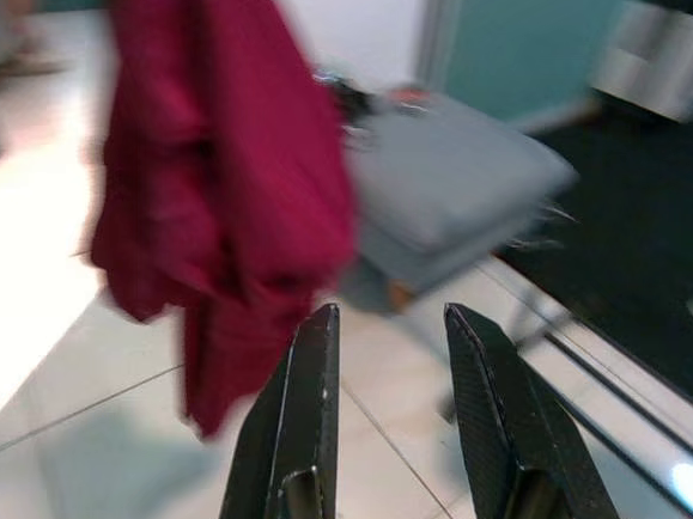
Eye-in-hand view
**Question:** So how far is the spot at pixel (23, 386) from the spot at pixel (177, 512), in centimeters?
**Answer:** 43.0 centimeters

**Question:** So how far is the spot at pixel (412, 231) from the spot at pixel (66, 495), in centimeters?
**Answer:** 77.3 centimeters

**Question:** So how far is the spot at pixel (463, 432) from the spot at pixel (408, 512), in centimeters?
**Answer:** 89.6 centimeters

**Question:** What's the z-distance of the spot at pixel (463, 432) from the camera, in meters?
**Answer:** 0.088 meters

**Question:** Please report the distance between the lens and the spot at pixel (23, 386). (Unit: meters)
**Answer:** 0.989 meters

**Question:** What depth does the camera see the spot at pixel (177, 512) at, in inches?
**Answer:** 33.2 inches

